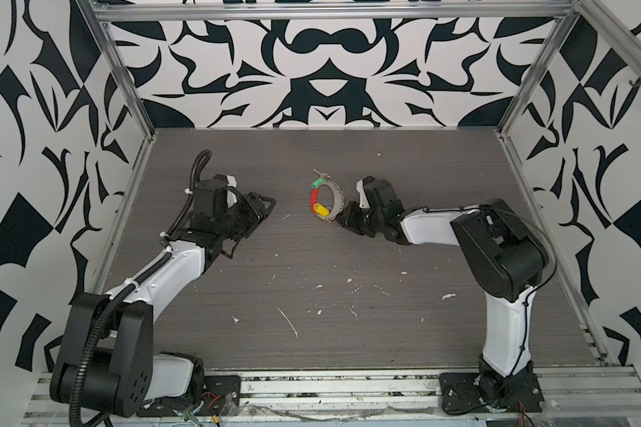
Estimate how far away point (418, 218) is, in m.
0.711
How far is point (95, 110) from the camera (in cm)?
100.1
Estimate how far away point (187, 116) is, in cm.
124.3
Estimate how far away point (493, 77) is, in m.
1.134
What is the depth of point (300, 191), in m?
1.089
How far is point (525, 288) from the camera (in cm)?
56.4
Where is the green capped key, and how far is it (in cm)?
(316, 183), 109.3 cm
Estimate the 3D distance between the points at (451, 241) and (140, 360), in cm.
49.0
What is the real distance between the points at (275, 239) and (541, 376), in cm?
65.5
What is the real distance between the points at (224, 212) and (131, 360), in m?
0.326
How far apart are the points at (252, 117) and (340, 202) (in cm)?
42.4
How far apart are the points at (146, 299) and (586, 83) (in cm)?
105.5
